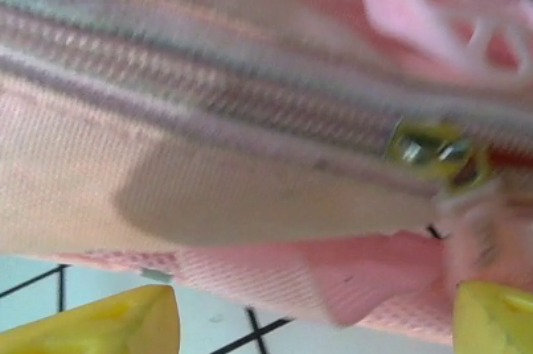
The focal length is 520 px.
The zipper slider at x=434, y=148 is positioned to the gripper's right.
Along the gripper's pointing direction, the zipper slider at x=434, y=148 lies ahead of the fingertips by 0.9 cm.
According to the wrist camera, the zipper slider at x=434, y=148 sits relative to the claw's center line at 2.8 cm up.
